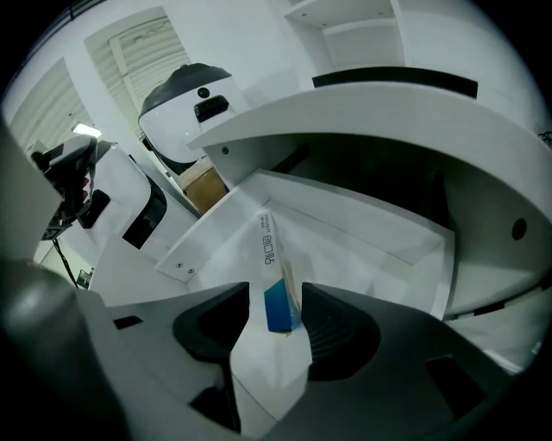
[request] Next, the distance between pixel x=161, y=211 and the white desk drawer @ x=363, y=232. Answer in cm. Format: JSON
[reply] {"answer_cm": 74.9}
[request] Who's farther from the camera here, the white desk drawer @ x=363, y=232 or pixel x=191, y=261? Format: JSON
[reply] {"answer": "pixel x=191, y=261"}
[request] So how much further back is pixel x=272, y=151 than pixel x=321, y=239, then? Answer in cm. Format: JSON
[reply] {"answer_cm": 9.3}
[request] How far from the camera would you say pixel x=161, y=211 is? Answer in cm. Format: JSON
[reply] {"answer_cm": 50.2}
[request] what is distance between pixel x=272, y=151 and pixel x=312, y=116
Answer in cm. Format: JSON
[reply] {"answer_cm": 28.6}
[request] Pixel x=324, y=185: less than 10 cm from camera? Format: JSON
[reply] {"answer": false}
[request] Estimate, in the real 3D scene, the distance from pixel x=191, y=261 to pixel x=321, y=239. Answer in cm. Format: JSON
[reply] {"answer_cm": 24.7}
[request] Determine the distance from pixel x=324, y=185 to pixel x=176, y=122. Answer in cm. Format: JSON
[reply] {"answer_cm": 60.6}
